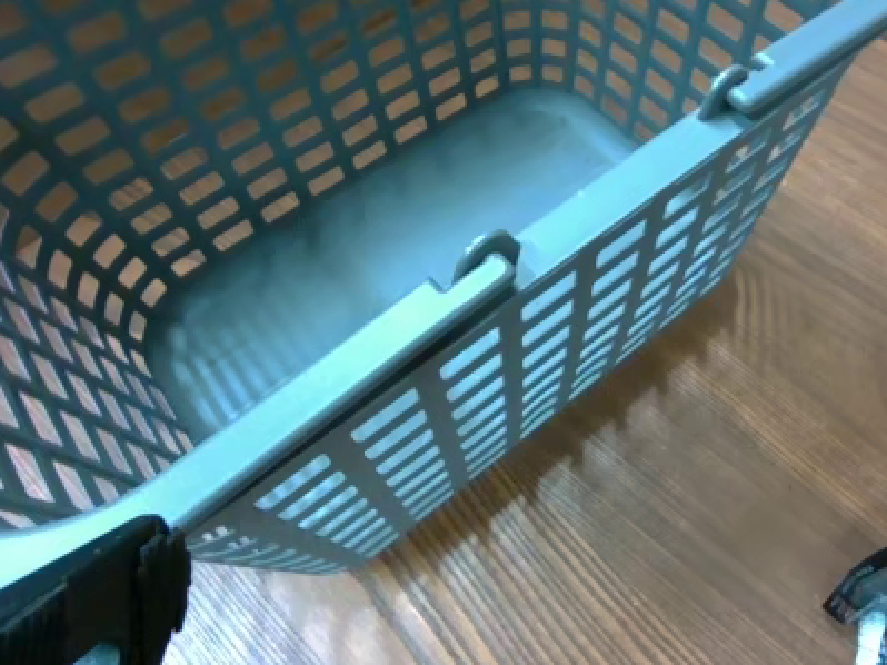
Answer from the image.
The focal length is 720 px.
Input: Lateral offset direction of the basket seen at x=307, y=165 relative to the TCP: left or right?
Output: left
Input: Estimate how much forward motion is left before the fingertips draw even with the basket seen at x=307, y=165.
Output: approximately 406 mm
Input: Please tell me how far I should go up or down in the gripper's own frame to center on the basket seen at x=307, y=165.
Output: 60 mm down
